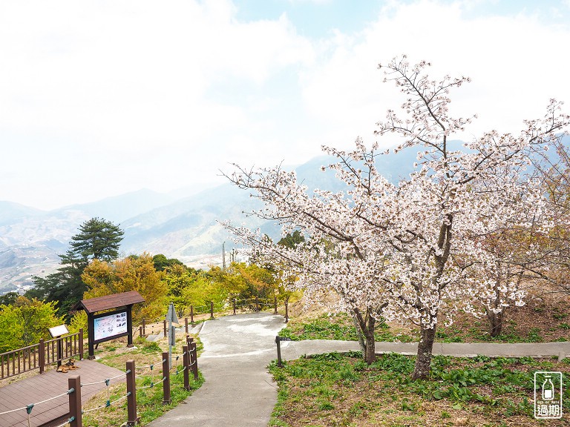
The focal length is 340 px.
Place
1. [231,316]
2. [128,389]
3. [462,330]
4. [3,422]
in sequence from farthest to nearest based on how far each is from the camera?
1. [231,316]
2. [462,330]
3. [3,422]
4. [128,389]

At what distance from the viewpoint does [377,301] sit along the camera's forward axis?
9586mm

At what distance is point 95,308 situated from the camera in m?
15.4

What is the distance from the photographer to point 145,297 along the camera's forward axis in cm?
2158

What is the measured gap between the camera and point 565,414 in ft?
19.7

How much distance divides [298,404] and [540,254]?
7.60 m

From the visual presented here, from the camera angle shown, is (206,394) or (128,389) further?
(206,394)

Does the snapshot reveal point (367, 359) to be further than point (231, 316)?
No

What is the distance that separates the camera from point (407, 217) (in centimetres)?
771

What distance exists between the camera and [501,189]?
25.7ft

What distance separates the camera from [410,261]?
8.34m

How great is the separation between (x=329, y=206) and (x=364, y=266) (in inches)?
63.7

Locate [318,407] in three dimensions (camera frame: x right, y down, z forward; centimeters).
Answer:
(78, 448, 796)

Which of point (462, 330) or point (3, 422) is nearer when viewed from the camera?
point (3, 422)

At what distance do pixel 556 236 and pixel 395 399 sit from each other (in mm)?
6111

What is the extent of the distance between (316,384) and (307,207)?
5.13 metres

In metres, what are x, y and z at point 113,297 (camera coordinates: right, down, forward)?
(-8.30, 4.09, 16.73)

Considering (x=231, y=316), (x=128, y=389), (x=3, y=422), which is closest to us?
(x=128, y=389)

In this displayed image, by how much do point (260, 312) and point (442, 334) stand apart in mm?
14051

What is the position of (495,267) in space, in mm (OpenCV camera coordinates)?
(6336, 1643, 10383)

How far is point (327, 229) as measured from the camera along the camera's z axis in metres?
8.97

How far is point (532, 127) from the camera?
7.06 m

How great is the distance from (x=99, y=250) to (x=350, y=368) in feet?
151
